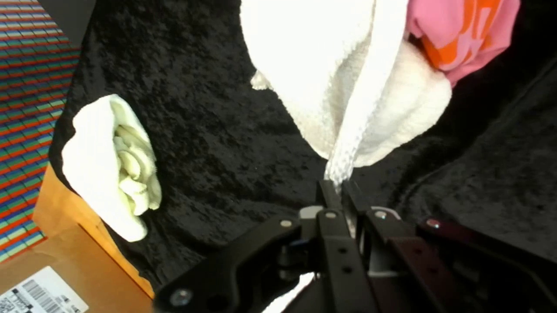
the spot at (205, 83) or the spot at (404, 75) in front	spot at (404, 75)
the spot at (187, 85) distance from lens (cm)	35
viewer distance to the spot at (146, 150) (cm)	41
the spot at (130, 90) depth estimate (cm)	40
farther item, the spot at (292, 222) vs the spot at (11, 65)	spot at (11, 65)
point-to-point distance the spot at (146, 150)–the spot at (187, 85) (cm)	11
